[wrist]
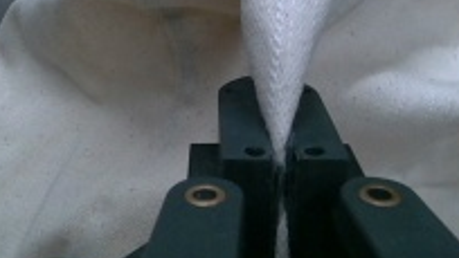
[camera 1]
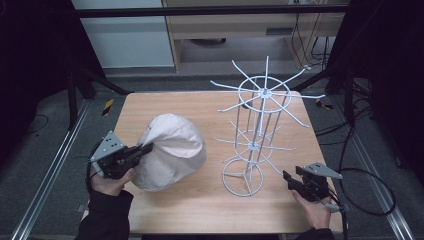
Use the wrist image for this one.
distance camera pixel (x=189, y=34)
15.6 centimetres
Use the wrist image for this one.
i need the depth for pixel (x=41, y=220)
15.5 centimetres
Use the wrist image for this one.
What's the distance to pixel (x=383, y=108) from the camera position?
15.2 centimetres
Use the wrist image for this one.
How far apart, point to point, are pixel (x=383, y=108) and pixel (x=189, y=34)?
6.5 centimetres
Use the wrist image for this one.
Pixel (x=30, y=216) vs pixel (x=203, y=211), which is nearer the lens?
pixel (x=203, y=211)
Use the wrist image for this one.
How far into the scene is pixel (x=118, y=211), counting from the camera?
15.2 centimetres
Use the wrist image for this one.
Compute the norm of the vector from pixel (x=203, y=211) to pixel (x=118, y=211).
8.8 centimetres
